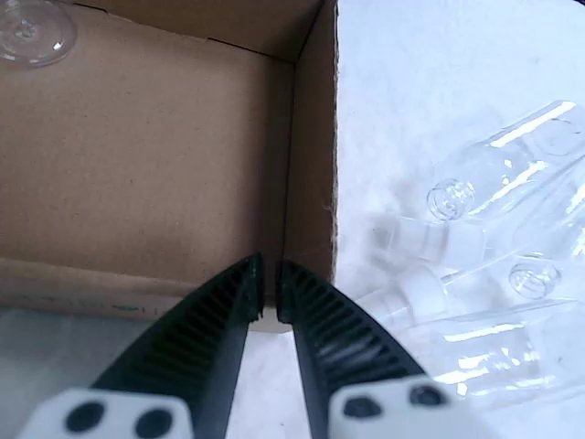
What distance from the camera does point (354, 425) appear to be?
7.3 cm

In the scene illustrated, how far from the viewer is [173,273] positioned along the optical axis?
0.181 m

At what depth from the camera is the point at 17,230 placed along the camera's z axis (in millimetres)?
167

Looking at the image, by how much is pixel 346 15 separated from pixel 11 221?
254 mm

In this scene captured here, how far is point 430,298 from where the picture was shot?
0.190m

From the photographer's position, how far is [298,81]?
0.770ft

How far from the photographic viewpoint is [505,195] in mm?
256

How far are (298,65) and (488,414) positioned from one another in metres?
0.209

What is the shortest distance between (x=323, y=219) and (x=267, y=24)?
12.4 centimetres

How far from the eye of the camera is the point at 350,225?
0.226 meters

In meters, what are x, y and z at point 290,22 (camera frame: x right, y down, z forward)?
(-0.006, -0.105, 0.220)

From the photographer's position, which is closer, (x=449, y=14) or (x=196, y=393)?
(x=196, y=393)

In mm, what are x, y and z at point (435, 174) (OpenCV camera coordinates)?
(82, -28, 255)

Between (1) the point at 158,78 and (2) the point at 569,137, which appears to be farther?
(2) the point at 569,137

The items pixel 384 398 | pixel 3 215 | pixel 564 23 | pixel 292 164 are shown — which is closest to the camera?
pixel 384 398

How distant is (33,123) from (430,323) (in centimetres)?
21.0

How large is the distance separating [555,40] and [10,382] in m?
0.470

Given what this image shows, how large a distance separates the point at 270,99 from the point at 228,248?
93 millimetres

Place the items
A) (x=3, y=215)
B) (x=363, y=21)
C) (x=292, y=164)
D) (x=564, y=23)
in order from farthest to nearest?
(x=564, y=23) → (x=363, y=21) → (x=292, y=164) → (x=3, y=215)

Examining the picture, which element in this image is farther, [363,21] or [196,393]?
[363,21]

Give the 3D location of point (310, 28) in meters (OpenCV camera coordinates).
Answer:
(0.005, -0.103, 0.223)

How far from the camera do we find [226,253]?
0.633 ft

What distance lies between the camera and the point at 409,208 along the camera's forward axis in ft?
0.776
